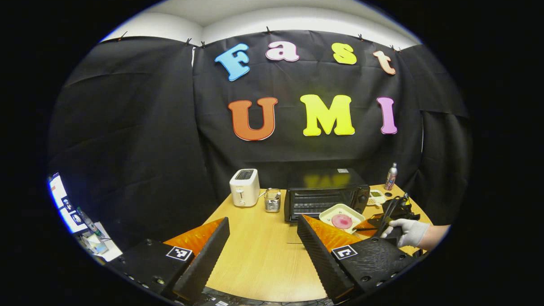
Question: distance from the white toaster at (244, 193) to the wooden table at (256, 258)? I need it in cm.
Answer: 34.5 centimetres

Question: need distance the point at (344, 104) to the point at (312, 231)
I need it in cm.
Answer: 90.1 centimetres

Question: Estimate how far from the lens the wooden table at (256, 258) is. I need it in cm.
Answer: 33.4 centimetres

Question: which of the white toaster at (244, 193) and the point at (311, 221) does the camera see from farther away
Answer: The white toaster at (244, 193)

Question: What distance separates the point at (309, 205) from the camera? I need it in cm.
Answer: 56.1 centimetres

